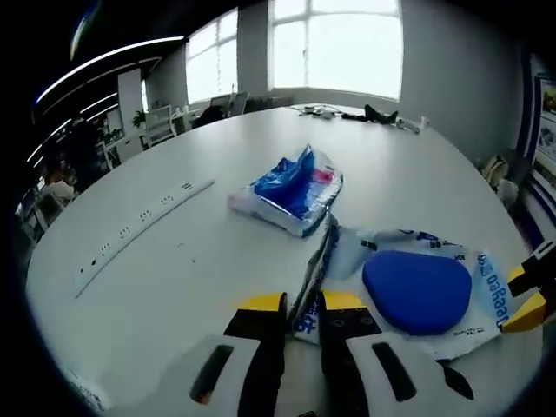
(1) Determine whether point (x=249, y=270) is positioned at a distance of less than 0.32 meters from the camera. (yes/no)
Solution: Yes
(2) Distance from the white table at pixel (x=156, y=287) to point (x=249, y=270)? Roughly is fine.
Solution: ~0.09 meters
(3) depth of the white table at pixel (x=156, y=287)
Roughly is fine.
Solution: ~0.12 meters
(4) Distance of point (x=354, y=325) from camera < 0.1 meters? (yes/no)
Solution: Yes
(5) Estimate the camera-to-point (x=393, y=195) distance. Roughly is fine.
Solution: ~0.23 meters
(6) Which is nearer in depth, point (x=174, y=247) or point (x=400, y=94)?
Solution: Point (x=174, y=247)
